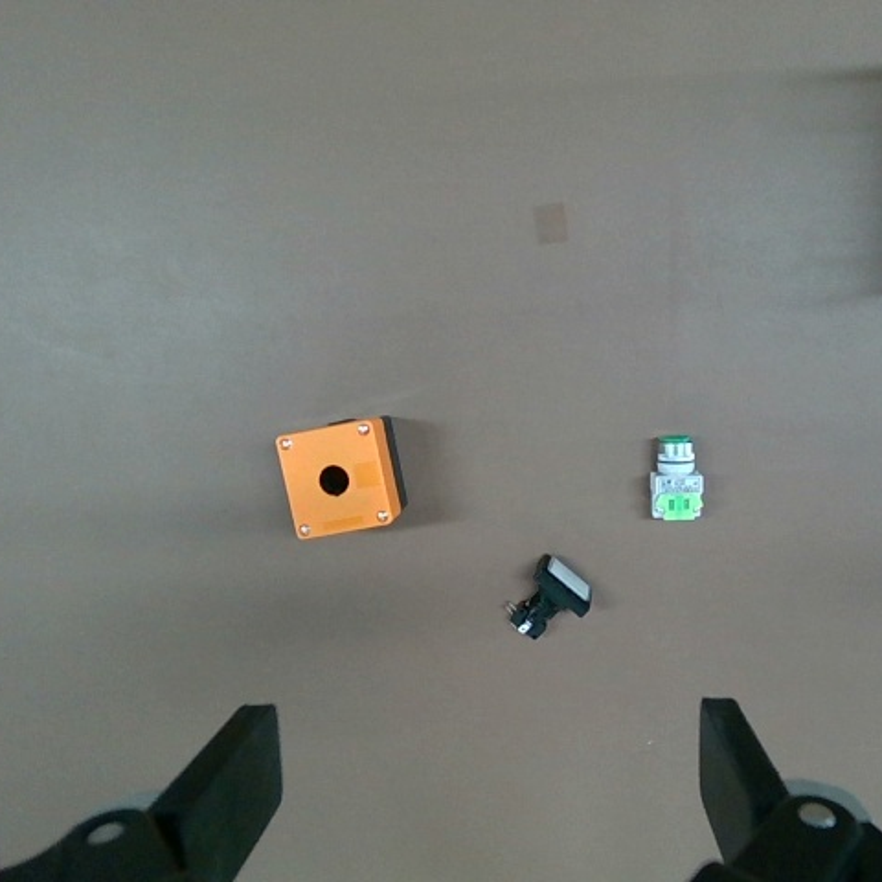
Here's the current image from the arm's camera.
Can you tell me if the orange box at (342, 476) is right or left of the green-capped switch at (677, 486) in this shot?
left
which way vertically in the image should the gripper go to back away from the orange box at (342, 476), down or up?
down
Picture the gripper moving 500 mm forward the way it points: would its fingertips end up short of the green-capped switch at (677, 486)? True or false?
false
